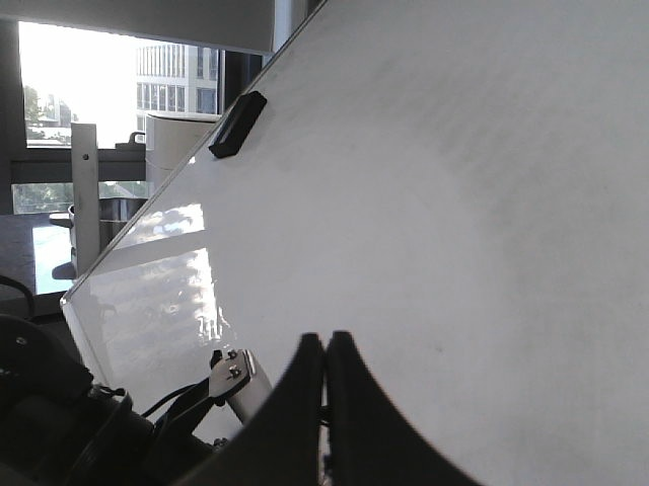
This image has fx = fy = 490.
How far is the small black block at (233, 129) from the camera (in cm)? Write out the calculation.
Real span ≈ 12.1 cm
Opposite edges: (217, 157), (255, 91)
Span in the image = √((255 - 217)² + (157 - 91)²) = 76 px
Depth = focal length · real span / span in the image = 490 · 12.1 / 76 = 78.0 cm
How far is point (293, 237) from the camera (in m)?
0.551
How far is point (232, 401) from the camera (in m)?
0.294
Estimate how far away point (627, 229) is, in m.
0.332
